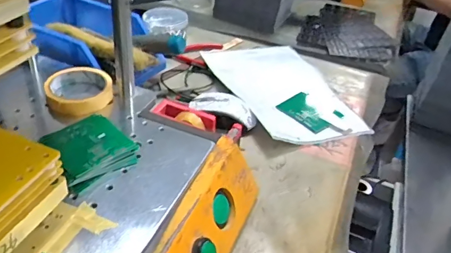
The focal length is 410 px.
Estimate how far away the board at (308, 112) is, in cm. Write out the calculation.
Opposite edges: (289, 98), (342, 132)
Actual size ≈ 11.3 cm
Size in the image = sqrt((342 - 289)^2 + (132 - 98)^2) = 63 px
Depth = focal length * actual size / size in the image = 410 * 11.3 / 63 = 73.5 cm
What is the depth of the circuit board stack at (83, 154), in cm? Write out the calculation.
Opposite edges: (67, 182), (138, 144)
Actual size ≈ 9.7 cm
Size in the image = sqrt((138 - 67)^2 + (182 - 144)^2) = 81 px
Depth = focal length * actual size / size in the image = 410 * 9.7 / 81 = 49.1 cm
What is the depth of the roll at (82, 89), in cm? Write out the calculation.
Opposite edges: (43, 91), (113, 91)
Actual size ≈ 9.9 cm
Size in the image = 113 - 43 = 70 px
Depth = focal length * actual size / size in the image = 410 * 9.9 / 70 = 58.0 cm
